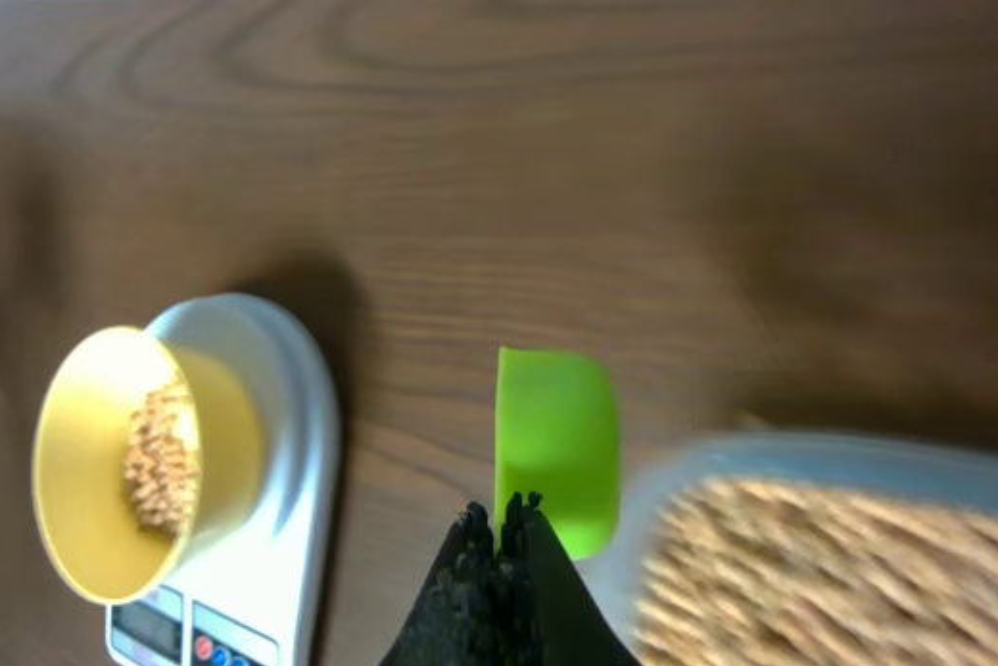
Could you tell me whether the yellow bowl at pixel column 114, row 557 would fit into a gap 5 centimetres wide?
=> No
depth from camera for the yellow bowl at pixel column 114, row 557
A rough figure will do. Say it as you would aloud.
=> Twenty-nine centimetres
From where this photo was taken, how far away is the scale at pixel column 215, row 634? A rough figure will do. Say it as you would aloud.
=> Thirty-two centimetres
